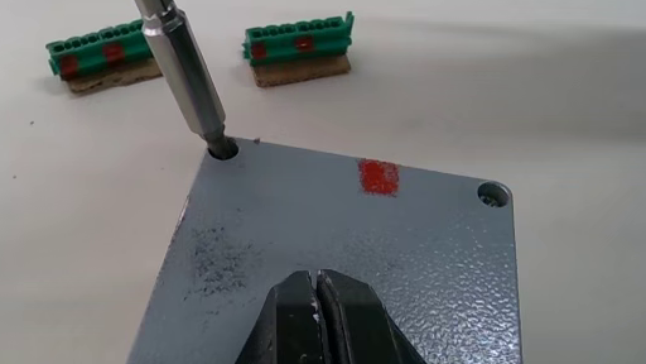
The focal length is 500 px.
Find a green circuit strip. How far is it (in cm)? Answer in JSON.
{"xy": [295, 41], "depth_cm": 20.1}
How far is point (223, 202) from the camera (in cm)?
11.1
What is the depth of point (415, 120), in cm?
19.8
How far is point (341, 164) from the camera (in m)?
0.12
